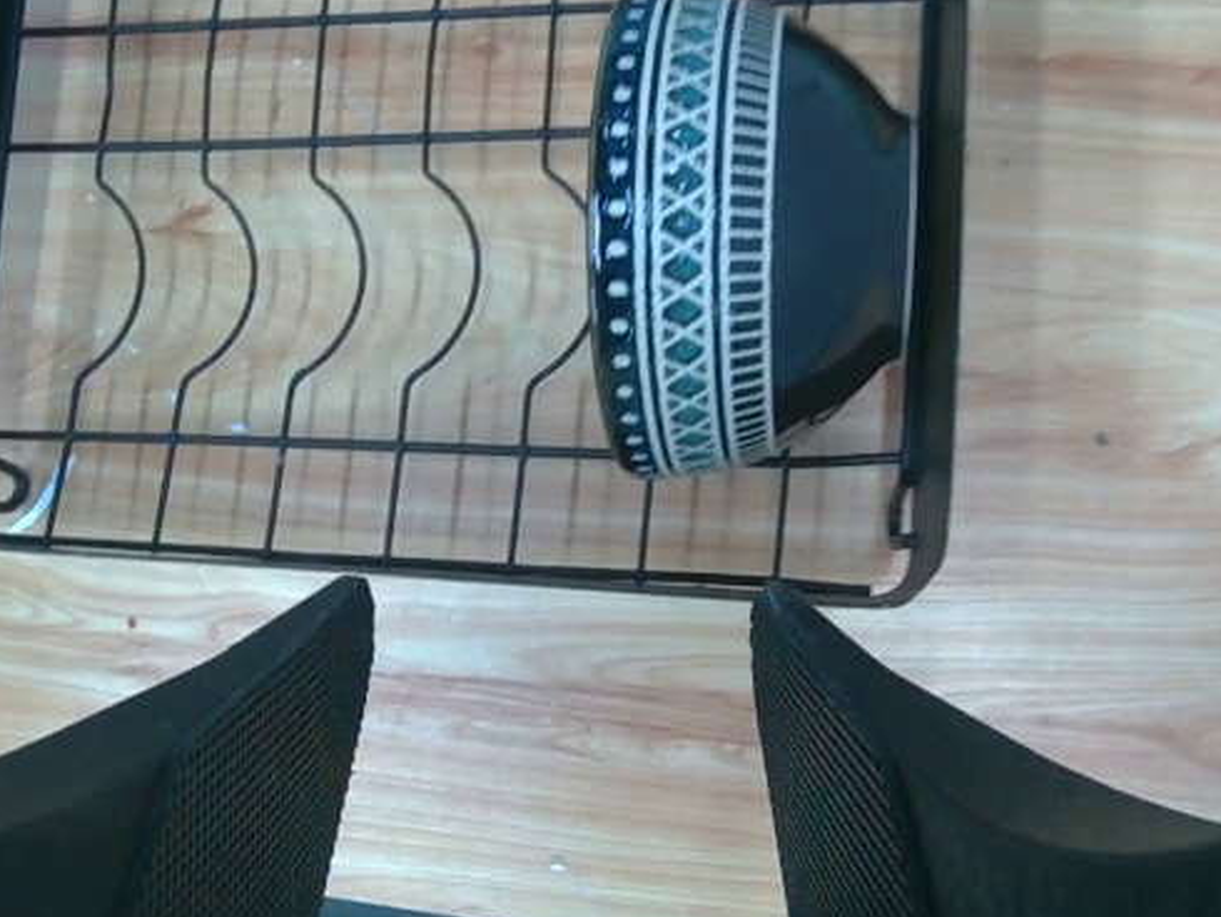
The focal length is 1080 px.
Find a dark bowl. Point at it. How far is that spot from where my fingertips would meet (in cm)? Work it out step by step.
Where the fingertips would meet: pixel (557, 603), depth ≈ 14.9 cm
Dark bowl: pixel (753, 150), depth ≈ 20.0 cm
Forward = object depth - fingertip depth = 20.0 - 14.9 = 5.1 cm
Right of the fingertips ≈ 3.5 cm
Down from the fingertips ≈ -7.8 cm
Total distance = √(forward² + right² + down²) = √(5.1² + 3.5² + (-7.8)²) = 10.0 cm
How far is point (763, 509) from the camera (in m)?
0.30
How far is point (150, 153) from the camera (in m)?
0.35
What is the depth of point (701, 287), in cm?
20.1
